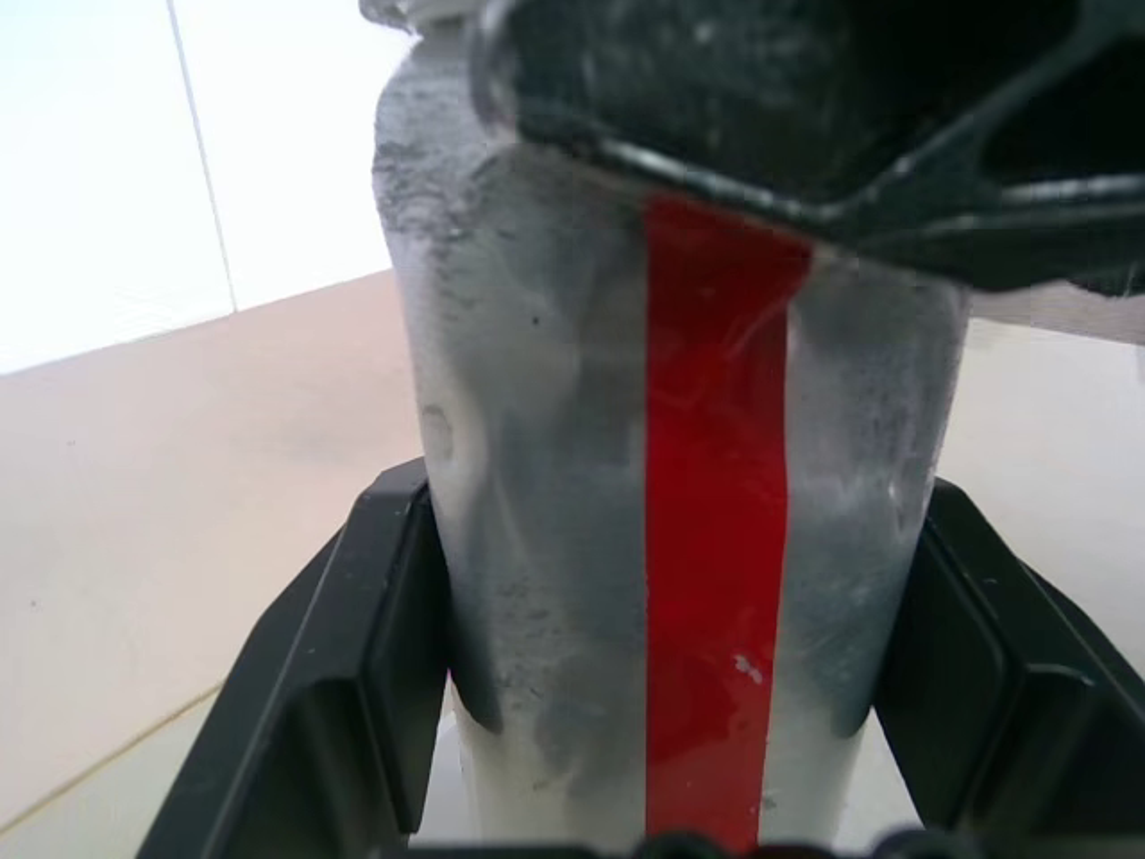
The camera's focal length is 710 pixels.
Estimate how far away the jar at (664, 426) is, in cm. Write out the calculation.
Actual size ≈ 4.5 cm
Opposite edges: (423, 426), (943, 426)
Size in pixels = 943 − 423 = 520 px
Distance from the camera = focal length × actual size / size in pixels = 710 × 4.5 / 520 = 6.1 cm
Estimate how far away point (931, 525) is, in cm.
7.2
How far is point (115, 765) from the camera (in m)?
0.223
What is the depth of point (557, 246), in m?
0.056
